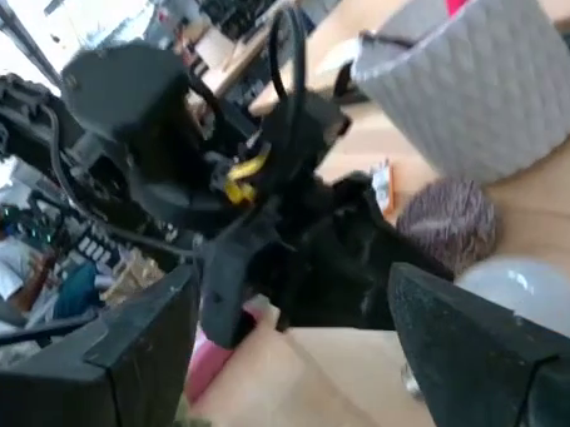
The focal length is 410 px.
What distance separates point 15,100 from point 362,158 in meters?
0.352

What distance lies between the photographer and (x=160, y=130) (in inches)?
8.03

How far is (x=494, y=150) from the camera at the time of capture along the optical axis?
27.5 cm

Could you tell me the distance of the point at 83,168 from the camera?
10.25 inches

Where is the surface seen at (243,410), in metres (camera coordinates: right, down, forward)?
(-0.035, 0.163, 0.334)

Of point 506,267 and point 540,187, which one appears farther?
point 540,187

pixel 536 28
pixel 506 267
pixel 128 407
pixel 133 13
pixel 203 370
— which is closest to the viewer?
pixel 128 407

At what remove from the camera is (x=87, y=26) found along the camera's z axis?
13.659ft

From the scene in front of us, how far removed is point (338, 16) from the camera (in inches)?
43.22

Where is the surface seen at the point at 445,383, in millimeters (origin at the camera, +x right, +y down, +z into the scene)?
(33, 36, 87)

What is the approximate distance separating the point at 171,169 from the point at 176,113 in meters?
0.035

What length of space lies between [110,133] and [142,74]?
1.38 inches

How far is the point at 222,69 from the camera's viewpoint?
7.216 ft

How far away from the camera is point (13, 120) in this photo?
342 mm

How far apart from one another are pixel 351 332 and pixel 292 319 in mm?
105

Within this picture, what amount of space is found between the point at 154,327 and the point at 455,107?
245 mm

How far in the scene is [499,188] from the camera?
11.38 inches

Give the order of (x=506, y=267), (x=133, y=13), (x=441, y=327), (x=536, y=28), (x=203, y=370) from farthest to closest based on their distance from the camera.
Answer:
(x=133, y=13) > (x=203, y=370) > (x=536, y=28) > (x=506, y=267) > (x=441, y=327)

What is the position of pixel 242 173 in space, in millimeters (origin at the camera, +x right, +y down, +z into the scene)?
(-25, -23, 233)

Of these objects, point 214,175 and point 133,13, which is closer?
point 214,175

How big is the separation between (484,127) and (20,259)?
8.831 ft

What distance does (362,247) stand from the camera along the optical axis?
0.860ft

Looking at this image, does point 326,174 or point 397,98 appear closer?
point 397,98
